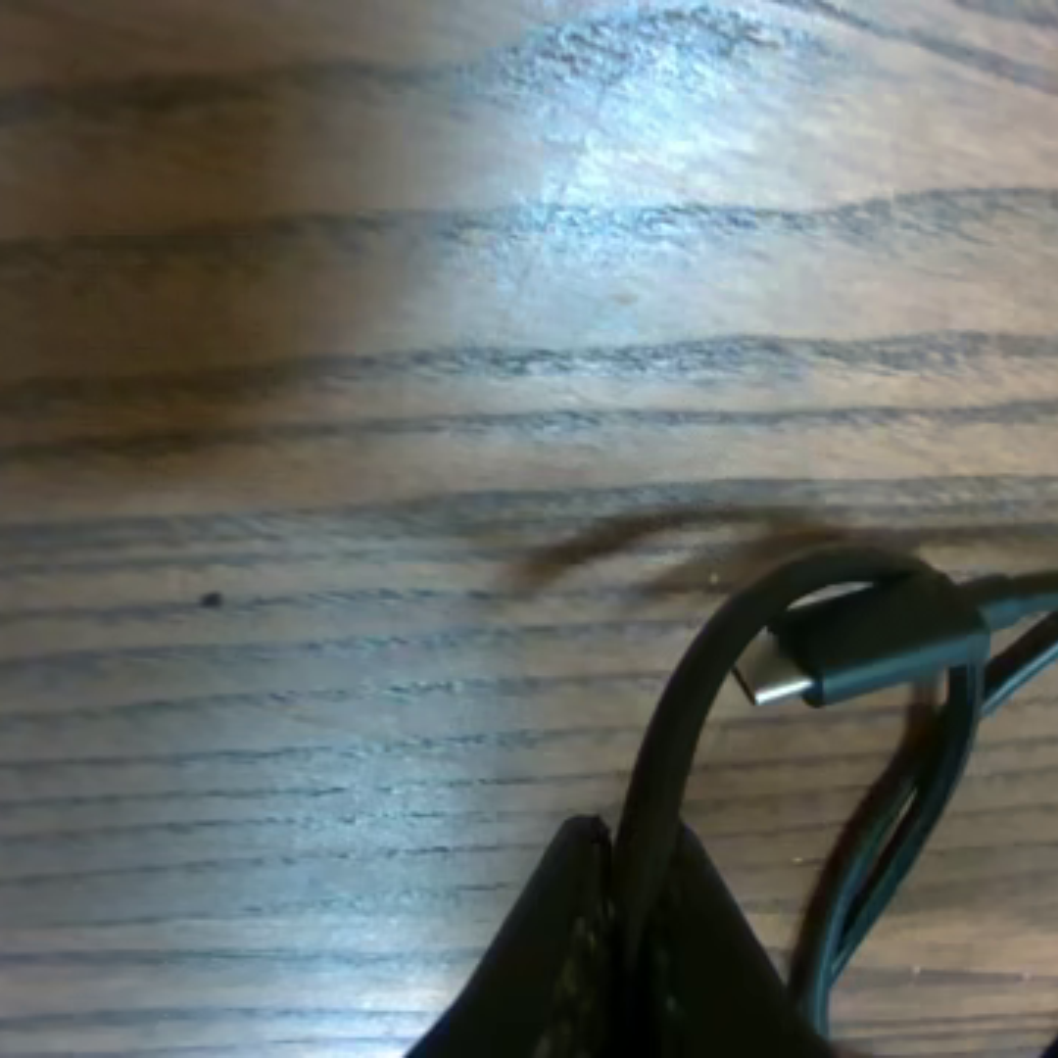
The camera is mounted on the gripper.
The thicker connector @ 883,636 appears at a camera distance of 11 centimetres.
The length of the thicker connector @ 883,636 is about 3 centimetres.
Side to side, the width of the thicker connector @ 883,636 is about 1 centimetre.
